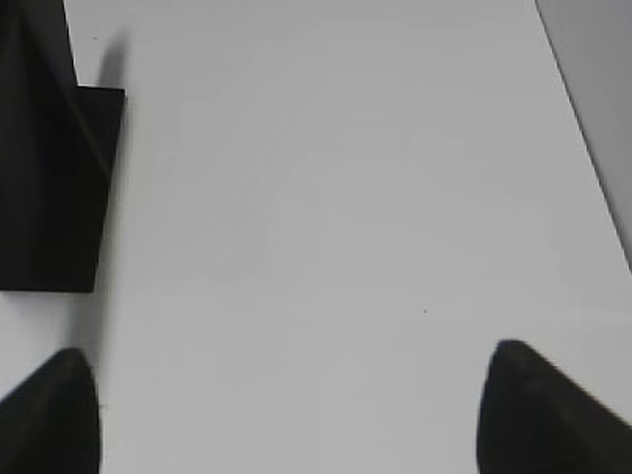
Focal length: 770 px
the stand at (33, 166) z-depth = 388mm
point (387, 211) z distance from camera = 455mm
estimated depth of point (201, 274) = 414mm
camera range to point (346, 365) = 388mm
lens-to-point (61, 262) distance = 405mm
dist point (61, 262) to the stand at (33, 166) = 52mm
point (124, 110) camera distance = 484mm
